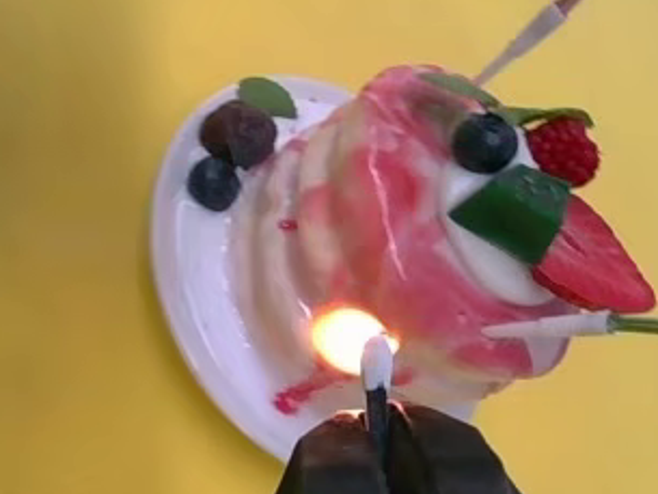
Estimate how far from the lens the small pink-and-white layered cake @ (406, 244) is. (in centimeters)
18.7
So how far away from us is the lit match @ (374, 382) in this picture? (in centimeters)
10.1
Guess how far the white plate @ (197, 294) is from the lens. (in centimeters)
21.2
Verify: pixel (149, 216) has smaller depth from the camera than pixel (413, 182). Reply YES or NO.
NO
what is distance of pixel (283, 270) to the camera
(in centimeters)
20.6
